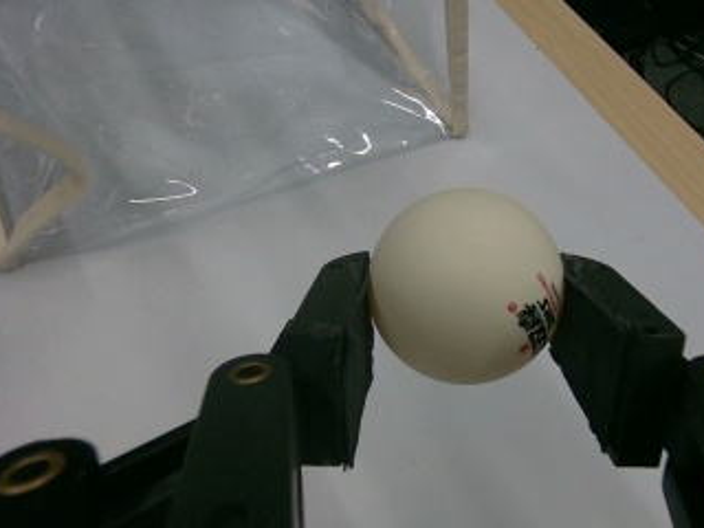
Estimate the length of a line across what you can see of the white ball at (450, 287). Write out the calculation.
Real size ≈ 3.5 cm
Edge pixels: (370, 287), (564, 287)
Size in pixels = 564 − 370 = 194 px
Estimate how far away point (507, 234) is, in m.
0.082
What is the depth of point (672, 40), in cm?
154.9
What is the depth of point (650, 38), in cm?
148.9
